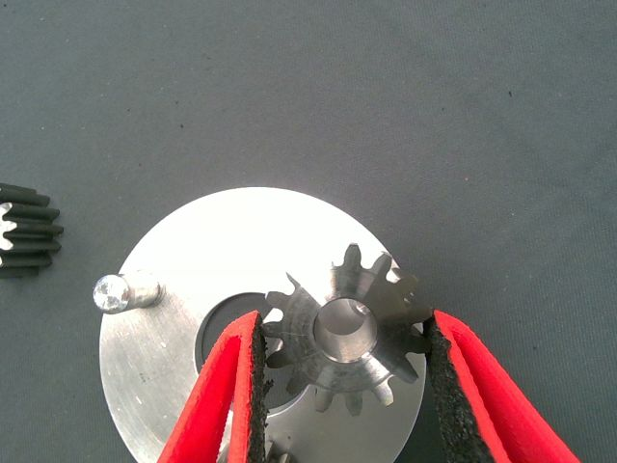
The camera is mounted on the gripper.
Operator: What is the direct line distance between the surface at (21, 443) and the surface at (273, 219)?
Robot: Approximately 0.153 meters.
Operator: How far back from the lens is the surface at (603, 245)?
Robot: Approximately 0.148 meters.
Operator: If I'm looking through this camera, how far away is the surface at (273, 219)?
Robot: Approximately 0.154 meters.
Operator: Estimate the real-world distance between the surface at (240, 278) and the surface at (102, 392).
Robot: Approximately 0.083 meters.
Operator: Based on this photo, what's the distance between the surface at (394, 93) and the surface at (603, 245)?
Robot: Approximately 0.105 meters.
